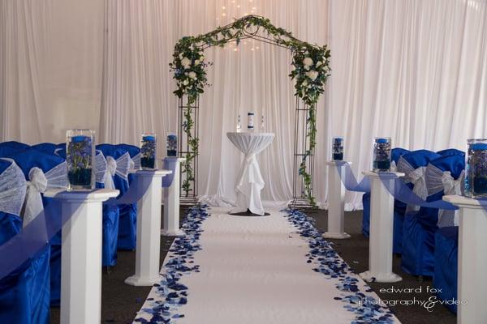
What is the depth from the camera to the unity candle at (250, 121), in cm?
752.3
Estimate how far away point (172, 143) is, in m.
5.930
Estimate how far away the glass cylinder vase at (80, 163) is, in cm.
243.2
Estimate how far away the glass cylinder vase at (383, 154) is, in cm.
418.4
